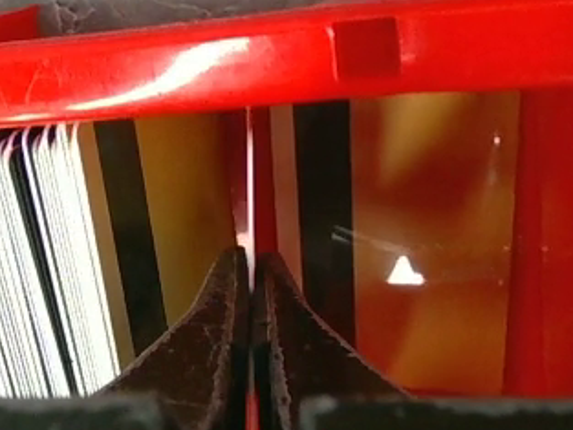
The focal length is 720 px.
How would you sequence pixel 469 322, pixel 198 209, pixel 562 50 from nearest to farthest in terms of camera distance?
pixel 562 50
pixel 198 209
pixel 469 322

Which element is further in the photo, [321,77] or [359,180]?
[359,180]

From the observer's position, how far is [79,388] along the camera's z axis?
0.137 m

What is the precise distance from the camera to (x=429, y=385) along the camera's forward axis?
18.5 cm

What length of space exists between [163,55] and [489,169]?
9.6 cm

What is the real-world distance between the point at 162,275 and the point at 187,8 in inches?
2.46

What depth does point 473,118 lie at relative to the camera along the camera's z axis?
155 mm

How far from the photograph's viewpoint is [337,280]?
0.585 feet

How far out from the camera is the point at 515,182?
0.520 ft

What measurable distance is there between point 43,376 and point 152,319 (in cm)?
2.3

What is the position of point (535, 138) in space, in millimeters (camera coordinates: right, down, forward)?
(47, -15, 136)

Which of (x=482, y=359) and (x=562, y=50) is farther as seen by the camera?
(x=482, y=359)

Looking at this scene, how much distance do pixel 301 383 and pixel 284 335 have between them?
1.6 cm

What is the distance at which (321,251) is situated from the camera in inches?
6.93

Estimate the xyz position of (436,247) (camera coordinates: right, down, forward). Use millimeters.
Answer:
(35, 8, 170)

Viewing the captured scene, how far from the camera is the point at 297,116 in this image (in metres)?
0.163

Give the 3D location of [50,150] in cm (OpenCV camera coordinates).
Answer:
(-3.9, -1.1, 11.7)

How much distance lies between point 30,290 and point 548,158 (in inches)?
3.69

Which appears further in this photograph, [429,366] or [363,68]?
[429,366]

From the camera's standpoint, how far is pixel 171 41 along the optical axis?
0.277 ft

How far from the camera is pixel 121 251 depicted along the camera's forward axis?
5.06 inches

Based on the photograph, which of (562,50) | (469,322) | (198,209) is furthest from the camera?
(469,322)
